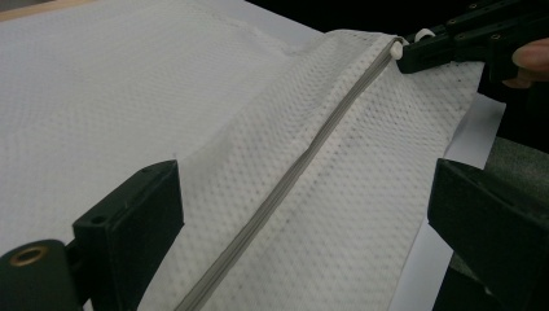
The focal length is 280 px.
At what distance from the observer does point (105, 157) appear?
0.21 m

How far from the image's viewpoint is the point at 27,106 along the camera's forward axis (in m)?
0.23

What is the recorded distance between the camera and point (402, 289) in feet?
0.54

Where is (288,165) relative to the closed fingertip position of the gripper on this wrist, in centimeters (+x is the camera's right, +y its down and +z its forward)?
(0.0, 0.0, 10.0)

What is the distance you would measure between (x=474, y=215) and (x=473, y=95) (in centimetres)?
21.5

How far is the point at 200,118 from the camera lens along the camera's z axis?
0.25 metres

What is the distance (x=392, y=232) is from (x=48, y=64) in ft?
1.14

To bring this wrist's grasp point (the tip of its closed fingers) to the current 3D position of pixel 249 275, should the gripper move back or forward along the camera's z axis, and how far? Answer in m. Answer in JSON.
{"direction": "forward", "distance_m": 0.048}

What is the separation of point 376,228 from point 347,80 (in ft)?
0.40

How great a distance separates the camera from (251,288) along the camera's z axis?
0.516ft

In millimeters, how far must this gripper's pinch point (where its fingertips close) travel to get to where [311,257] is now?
81

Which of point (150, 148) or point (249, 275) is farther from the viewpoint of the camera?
point (150, 148)

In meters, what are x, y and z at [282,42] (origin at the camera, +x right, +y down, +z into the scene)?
(0.010, -0.144, 0.355)

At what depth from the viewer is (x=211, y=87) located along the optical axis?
279 millimetres

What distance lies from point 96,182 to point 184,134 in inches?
2.85

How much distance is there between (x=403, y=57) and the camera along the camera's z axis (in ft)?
0.82

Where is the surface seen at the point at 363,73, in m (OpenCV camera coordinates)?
(0.076, -0.071, 0.241)

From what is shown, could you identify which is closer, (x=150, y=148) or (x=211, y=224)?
(x=211, y=224)

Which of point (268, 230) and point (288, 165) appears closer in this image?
point (268, 230)

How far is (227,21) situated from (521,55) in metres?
0.32

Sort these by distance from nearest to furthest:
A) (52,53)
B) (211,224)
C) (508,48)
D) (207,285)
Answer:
(207,285) → (211,224) → (508,48) → (52,53)

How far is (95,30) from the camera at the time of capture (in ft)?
1.08

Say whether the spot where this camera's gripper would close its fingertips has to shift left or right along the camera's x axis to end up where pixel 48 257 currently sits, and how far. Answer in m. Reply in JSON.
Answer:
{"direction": "left", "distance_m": 0.058}

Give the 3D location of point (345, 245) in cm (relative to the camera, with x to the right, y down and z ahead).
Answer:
(4.5, 5.7, 17.9)

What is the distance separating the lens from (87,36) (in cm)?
31.8

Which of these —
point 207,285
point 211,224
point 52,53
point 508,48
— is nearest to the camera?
point 207,285
